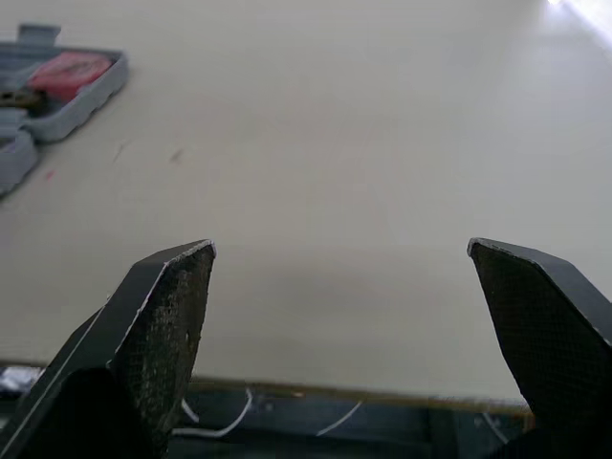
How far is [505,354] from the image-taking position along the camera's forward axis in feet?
0.279

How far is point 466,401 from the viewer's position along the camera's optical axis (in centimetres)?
15.0

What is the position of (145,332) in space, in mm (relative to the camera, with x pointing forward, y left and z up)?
(63, 27, -17)

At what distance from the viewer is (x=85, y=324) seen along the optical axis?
6.3cm

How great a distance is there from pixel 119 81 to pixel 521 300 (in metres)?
0.363

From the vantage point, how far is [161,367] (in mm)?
67

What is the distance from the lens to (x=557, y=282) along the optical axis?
69 millimetres

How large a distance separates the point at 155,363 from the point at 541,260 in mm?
77

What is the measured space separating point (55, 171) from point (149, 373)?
255 millimetres

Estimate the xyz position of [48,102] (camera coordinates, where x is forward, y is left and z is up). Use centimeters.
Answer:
(29.3, 20.4, 10.0)

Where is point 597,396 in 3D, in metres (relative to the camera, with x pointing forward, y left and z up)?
(0.059, -0.046, -0.027)

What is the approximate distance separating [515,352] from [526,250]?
0.075ft

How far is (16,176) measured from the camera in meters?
0.244

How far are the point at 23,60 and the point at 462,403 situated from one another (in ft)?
1.405

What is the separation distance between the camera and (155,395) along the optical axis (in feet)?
0.212

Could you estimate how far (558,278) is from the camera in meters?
0.070

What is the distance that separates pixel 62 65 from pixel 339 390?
34.5 centimetres

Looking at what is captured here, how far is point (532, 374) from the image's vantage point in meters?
0.074
